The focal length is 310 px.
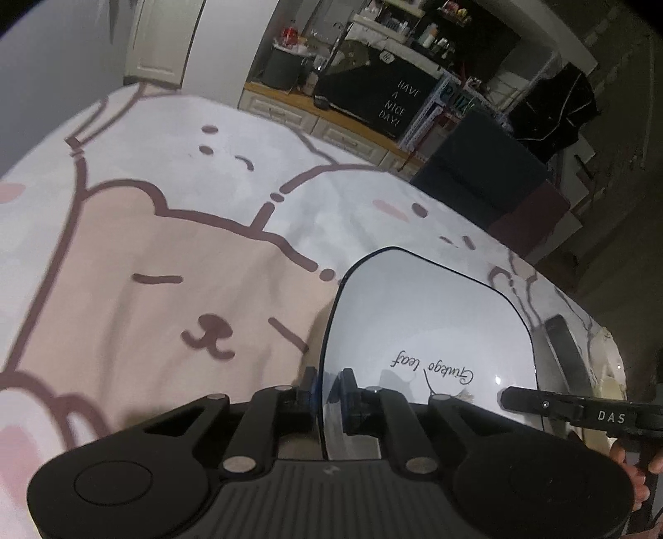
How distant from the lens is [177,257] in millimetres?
201

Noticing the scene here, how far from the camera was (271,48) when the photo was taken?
1382mm

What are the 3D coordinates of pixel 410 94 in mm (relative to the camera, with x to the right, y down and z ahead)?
(470, -1225, 1476)

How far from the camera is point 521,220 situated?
1.725m

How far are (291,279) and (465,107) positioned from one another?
182.4 cm

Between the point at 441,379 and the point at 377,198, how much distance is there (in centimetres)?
23.5

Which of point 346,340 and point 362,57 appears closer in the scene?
point 346,340

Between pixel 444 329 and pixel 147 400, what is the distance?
192mm

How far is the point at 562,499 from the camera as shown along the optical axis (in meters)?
0.038

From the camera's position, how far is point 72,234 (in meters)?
0.167

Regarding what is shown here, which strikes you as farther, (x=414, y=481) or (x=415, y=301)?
(x=415, y=301)

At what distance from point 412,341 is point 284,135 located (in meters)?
0.298

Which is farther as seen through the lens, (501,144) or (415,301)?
(501,144)

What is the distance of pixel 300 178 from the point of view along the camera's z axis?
0.308 meters

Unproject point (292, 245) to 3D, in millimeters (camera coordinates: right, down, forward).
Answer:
(-31, -47, 253)

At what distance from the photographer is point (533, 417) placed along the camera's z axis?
18.7 centimetres

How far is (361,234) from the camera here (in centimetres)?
30.1

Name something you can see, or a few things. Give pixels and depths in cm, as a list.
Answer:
- white squarish plate [427, 324]: 19.6 cm
- dark chair [477, 166]: 90.3 cm
